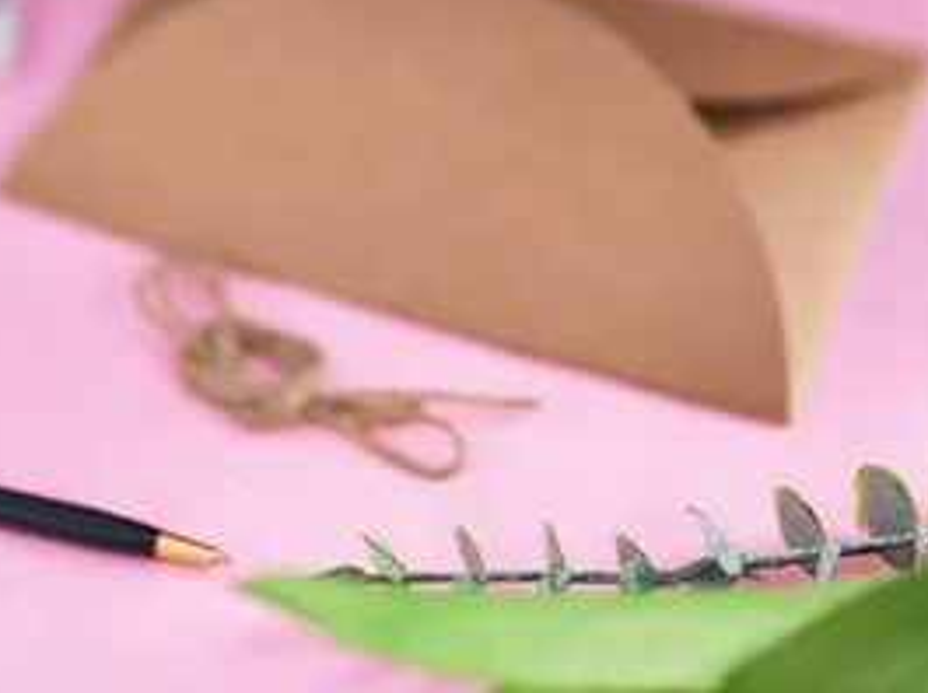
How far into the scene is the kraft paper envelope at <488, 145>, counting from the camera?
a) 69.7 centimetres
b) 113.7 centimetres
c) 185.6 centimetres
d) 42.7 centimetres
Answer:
a
